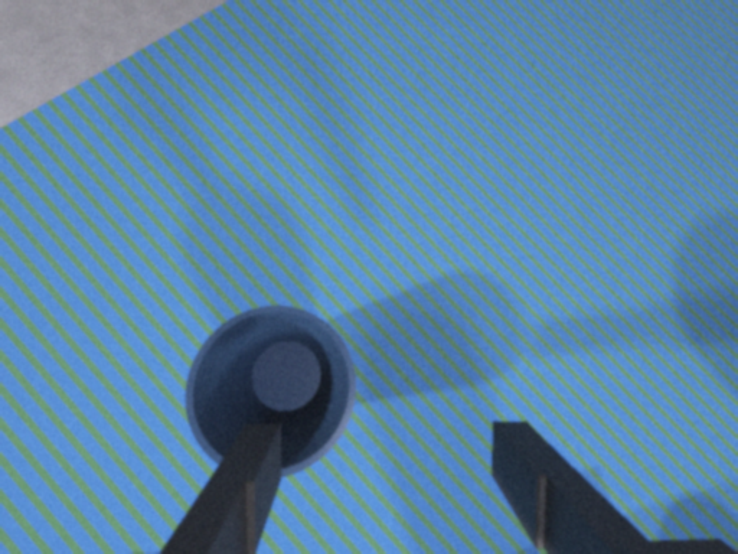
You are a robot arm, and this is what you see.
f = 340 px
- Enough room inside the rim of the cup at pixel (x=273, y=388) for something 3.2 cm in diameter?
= Yes
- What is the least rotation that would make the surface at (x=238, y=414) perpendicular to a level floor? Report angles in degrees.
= 12
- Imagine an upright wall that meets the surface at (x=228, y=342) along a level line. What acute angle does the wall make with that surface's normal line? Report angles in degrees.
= 78
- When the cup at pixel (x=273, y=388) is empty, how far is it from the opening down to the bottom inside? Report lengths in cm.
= 5.7
